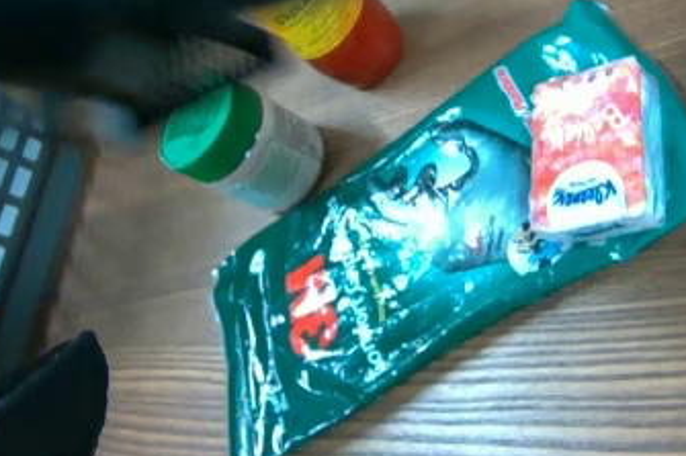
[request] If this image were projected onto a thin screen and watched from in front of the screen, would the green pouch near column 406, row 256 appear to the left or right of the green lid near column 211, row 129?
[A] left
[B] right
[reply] [B]
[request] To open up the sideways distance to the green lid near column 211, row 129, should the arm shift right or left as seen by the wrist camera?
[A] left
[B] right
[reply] [B]
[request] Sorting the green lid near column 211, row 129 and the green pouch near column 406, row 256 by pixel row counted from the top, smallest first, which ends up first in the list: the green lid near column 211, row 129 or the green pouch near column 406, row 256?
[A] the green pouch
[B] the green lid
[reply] [B]
